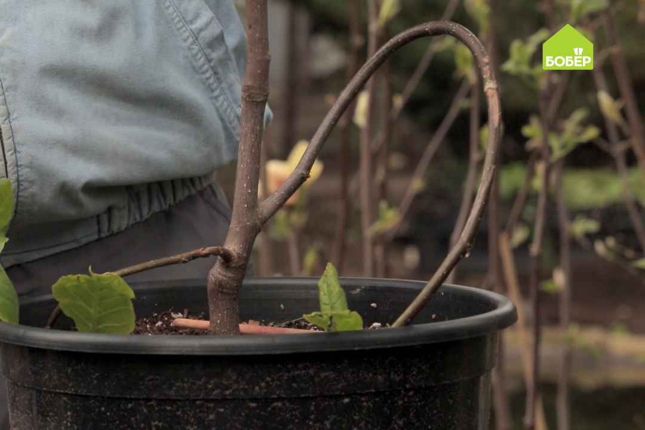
Roughly how long would you say the black plastic pot is (cm)?
25.5 cm
Estimate the camera's range to the pot rim. (Unit: cm)
74.5 cm
